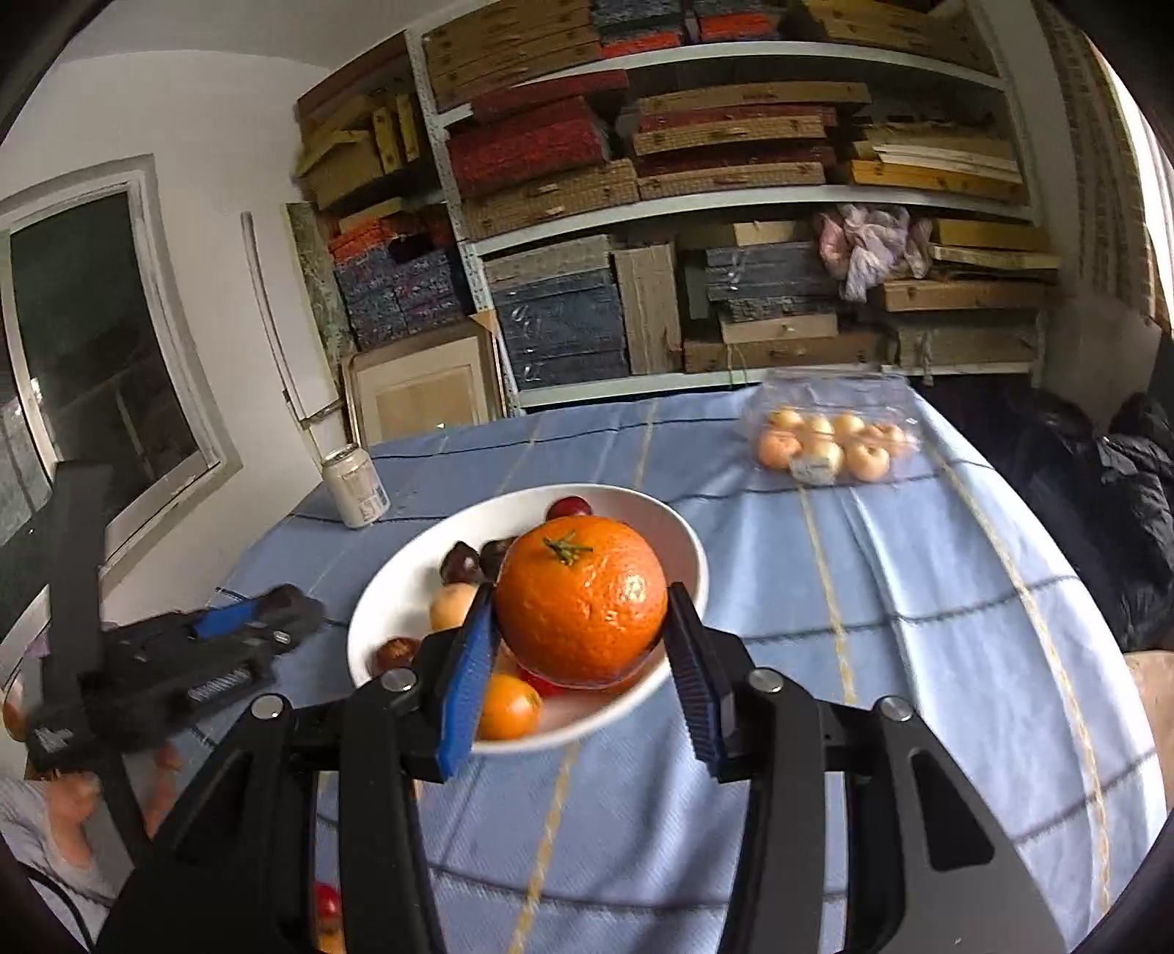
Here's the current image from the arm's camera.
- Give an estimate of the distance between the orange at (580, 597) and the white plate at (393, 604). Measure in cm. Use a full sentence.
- A string stretched from the orange at (580, 597) to the white plate at (393, 604) would measure 27.9 centimetres.
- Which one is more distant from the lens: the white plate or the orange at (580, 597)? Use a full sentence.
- Between the white plate and the orange at (580, 597), the object deeper in the scene is the white plate.
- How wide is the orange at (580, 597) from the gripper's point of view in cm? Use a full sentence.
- For the orange at (580, 597), the width is 4.2 centimetres.
